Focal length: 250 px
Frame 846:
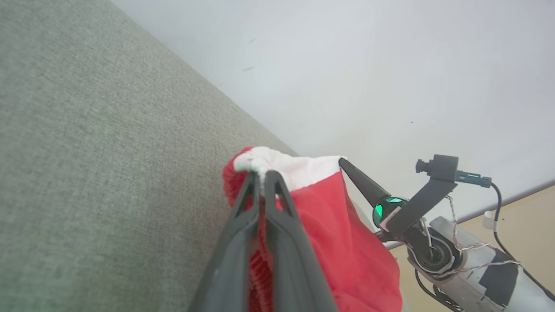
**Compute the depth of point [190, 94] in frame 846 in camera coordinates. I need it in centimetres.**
approx. 21.5 cm

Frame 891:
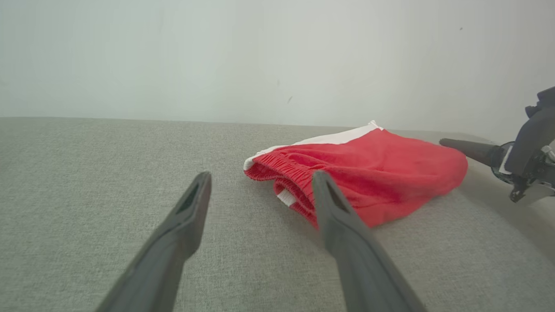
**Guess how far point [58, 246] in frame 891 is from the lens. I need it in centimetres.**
approx. 17.3 cm

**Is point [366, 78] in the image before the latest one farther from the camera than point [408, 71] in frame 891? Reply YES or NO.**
NO

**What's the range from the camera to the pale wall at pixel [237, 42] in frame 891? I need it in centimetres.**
approx. 51.4 cm

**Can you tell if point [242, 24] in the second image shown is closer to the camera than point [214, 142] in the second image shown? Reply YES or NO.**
NO

